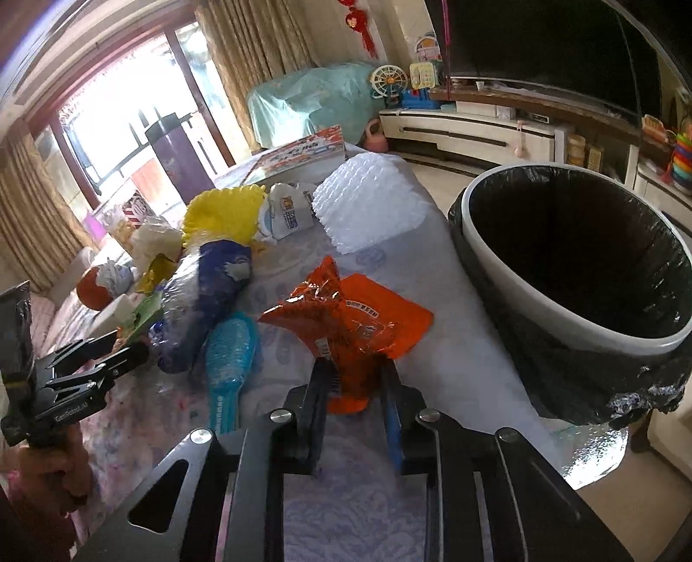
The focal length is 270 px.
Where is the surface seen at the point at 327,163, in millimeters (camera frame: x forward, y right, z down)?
(303, -30, -166)

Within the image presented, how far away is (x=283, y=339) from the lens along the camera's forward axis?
0.158 meters

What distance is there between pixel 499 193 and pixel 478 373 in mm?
162

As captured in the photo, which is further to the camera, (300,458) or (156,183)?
(156,183)

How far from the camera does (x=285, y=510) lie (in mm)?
91

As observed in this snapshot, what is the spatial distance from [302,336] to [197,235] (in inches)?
6.03

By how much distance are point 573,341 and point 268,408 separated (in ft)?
0.495

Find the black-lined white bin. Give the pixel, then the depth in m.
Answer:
(575, 277), 0.214 m

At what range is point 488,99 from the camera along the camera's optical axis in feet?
2.803

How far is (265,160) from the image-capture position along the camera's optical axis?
39.0 centimetres

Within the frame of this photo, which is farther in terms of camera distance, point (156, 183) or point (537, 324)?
point (156, 183)

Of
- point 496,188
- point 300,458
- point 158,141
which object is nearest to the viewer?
point 300,458

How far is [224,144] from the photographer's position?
1.928m

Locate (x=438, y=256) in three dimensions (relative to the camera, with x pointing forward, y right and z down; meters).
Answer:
(0.156, 0.053, -0.025)

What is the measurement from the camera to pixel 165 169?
0.307 meters

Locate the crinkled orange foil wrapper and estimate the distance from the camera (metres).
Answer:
(350, 320), 0.121 metres

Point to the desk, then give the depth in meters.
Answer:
[346,497], 0.090 meters

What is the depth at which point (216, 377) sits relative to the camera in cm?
14.2

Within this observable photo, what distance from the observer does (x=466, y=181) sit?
1146 mm
